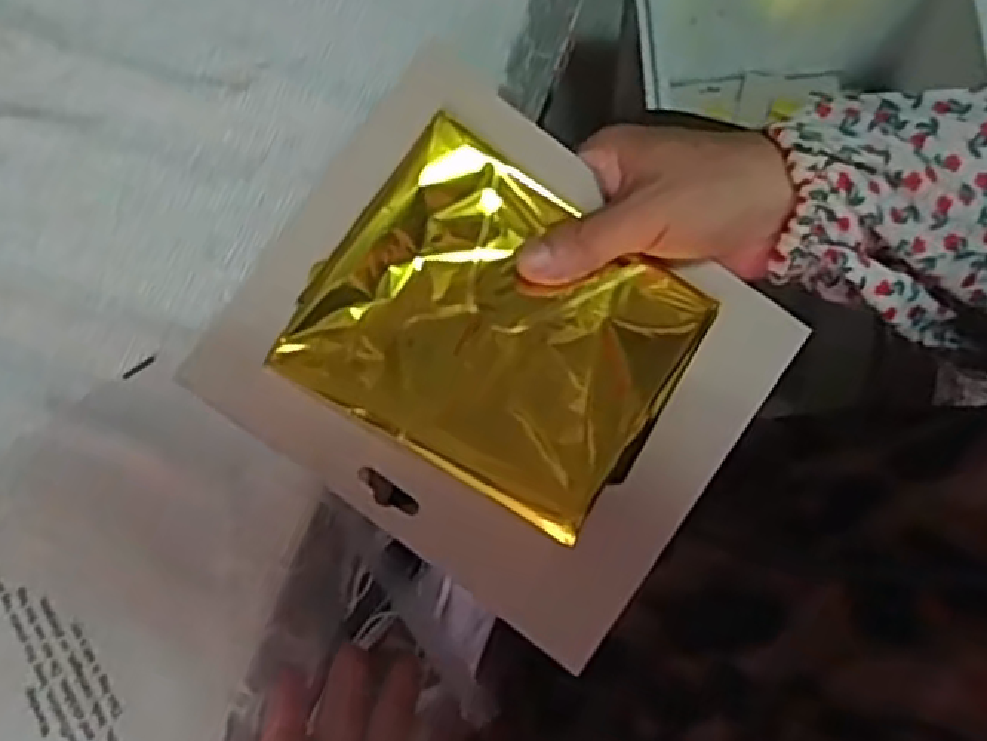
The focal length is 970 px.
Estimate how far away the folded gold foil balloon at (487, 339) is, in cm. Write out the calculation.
Edge pixels: (339, 241), (638, 449)
Actual span ≈ 14.1 cm
Apparent span = √((638 − 339)² + (449 − 241)²) = 364 px
Depth = focal length × actual span / apparent span = 970 × 14.1 / 364 = 37.6 cm
